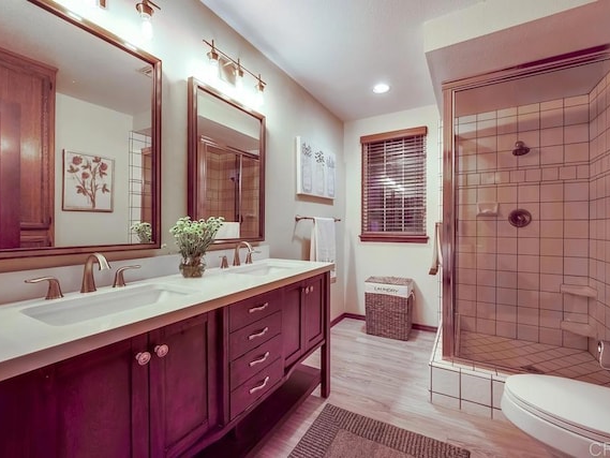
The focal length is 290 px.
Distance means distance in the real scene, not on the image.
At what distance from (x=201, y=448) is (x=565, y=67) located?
274cm

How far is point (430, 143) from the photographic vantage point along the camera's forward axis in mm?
2953

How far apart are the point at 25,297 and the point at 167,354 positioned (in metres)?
0.58

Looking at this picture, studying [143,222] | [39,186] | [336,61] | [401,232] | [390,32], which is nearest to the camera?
[39,186]

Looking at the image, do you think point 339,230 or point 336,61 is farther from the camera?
point 339,230

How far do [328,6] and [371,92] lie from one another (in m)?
1.14

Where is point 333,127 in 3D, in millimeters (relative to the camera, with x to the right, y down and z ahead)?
(326, -1135, 3189)

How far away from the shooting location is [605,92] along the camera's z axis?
6.18 feet

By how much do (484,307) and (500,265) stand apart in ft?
1.26

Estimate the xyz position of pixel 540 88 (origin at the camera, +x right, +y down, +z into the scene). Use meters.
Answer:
(1.68, -1.00, 1.99)

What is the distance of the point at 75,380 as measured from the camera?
703mm

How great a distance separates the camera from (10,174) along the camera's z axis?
0.99m

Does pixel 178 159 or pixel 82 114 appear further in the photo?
pixel 178 159

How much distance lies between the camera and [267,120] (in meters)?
2.17

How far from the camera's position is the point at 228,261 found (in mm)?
1848

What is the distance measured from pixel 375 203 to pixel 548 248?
1614 mm

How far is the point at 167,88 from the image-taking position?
4.89 ft

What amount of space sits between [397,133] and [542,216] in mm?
1554

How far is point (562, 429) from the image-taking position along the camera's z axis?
993 mm

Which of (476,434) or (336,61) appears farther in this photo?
(336,61)

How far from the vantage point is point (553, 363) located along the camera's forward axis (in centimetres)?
198

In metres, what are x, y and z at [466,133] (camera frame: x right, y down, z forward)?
(1.28, -0.75, 2.23)

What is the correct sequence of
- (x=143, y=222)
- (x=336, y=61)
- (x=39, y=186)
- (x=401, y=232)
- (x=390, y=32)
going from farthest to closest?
(x=401, y=232) > (x=336, y=61) > (x=390, y=32) > (x=143, y=222) > (x=39, y=186)
